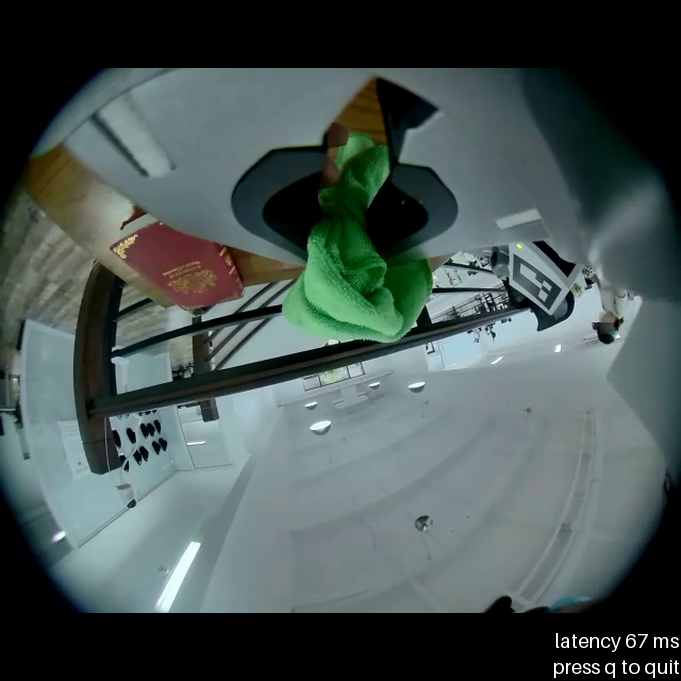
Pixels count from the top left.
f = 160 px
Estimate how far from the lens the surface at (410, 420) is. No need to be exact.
4.4 m
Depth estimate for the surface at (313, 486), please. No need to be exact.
2.7 m
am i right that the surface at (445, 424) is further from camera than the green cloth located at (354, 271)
Yes
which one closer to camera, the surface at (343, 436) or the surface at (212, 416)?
The surface at (212, 416)
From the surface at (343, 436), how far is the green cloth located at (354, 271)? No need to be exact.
5.1 m
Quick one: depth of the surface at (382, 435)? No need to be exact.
4.0 m
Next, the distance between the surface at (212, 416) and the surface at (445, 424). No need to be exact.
5.0 m
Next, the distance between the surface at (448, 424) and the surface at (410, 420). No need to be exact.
1.1 m
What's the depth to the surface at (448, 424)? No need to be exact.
3.6 m
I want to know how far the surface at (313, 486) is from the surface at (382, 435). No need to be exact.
2.2 m
